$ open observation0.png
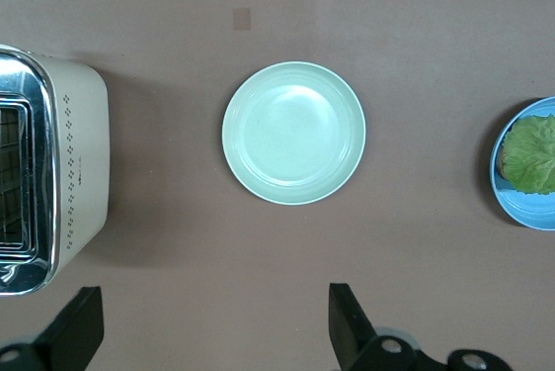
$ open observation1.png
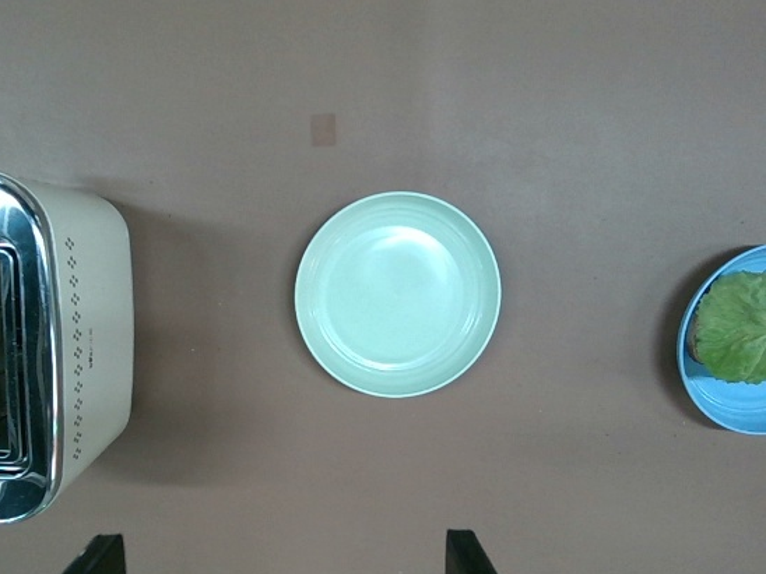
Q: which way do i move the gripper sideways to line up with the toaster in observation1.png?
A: left
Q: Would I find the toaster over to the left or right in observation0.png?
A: left
